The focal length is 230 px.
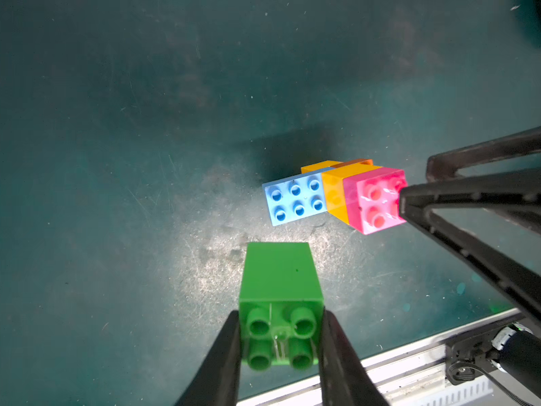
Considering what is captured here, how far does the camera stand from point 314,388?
0.955 ft

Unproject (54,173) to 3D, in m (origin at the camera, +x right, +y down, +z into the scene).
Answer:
(-0.188, -0.024, 0.206)

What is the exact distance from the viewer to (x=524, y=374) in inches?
10.56

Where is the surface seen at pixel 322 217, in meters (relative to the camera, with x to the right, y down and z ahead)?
(0.058, 0.014, 0.249)

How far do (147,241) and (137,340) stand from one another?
0.333ft

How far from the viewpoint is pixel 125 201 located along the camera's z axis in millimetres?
218

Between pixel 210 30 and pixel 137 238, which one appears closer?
pixel 210 30

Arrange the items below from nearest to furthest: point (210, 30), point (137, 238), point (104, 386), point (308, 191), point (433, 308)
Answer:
1. point (308, 191)
2. point (210, 30)
3. point (137, 238)
4. point (104, 386)
5. point (433, 308)

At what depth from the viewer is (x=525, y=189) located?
74 millimetres

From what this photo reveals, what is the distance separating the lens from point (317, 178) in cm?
17.9

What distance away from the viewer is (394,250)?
0.888ft

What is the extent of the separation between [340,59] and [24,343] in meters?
0.40

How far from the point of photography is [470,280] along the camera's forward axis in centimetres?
29.7

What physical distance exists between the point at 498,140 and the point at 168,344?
31.0 centimetres

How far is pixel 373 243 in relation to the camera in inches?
10.42

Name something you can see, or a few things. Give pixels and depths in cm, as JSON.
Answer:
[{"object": "green brick", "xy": [279, 278], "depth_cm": 9.5}, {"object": "mat", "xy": [98, 176], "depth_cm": 21.1}]

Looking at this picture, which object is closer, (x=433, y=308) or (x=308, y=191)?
(x=308, y=191)

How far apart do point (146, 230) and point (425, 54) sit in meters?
0.33
